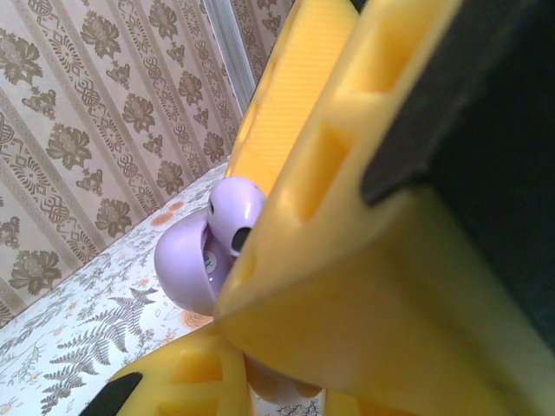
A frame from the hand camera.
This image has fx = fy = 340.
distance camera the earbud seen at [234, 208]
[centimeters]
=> The depth is 7.1cm.
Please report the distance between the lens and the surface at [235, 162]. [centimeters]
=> 8.1cm.
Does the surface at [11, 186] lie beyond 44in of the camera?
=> No
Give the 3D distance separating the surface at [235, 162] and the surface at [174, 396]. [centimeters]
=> roughly 5.0cm
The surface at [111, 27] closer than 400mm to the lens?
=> No
